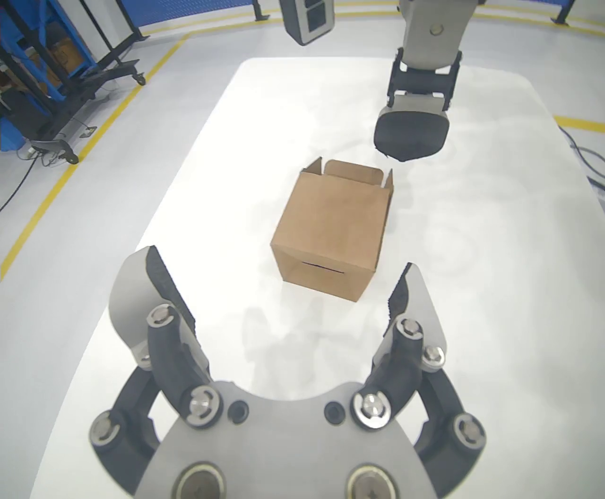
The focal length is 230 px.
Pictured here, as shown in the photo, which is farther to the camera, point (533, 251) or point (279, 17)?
point (279, 17)

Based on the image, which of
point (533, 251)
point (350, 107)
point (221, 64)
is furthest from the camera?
point (221, 64)

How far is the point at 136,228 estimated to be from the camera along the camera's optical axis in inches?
44.48

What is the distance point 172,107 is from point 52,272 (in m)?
1.354

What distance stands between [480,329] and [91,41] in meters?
3.619

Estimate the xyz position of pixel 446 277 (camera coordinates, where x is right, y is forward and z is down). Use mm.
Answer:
(163, 230, 25)

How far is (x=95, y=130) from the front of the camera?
165.8 centimetres

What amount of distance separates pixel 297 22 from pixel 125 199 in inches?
56.32

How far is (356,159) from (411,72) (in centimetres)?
15.2

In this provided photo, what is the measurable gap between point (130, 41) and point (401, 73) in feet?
12.666

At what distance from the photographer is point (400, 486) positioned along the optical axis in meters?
0.045

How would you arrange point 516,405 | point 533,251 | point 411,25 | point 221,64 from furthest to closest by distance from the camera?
point 221,64 > point 533,251 > point 516,405 > point 411,25

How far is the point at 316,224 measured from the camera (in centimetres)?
17.9

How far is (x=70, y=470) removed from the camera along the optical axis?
6.83 inches

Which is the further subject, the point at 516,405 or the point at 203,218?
the point at 203,218

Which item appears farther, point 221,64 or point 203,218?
point 221,64

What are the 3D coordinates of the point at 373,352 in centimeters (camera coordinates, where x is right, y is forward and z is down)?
(7.7, 20.3, 9.0)

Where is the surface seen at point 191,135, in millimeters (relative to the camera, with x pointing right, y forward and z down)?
(-634, 1439, -767)

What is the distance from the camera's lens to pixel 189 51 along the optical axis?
83.30 inches

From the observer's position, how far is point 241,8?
2.218 m

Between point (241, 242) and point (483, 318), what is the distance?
0.264m

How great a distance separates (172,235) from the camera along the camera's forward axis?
0.948 ft

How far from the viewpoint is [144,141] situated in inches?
58.40
